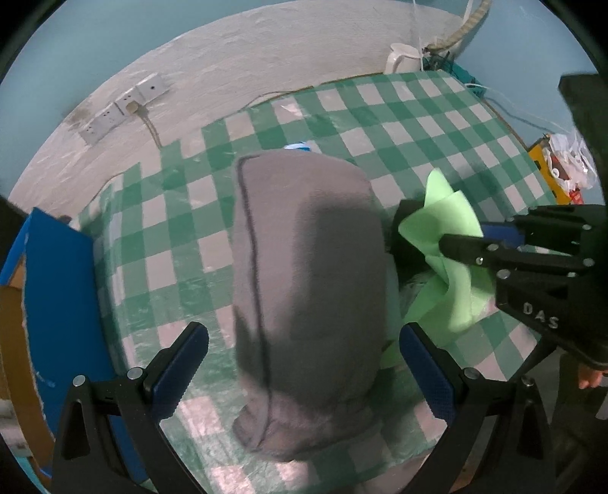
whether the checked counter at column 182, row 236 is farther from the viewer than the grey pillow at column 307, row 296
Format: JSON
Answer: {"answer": true}
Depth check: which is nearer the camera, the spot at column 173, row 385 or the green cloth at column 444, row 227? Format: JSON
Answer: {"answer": "spot at column 173, row 385"}
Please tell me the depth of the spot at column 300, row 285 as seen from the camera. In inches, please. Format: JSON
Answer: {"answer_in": 4.9}
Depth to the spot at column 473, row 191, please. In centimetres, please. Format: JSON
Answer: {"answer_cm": 21.7}
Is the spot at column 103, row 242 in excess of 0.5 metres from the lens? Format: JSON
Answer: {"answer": false}
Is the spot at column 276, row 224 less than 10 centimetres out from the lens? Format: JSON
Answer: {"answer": false}
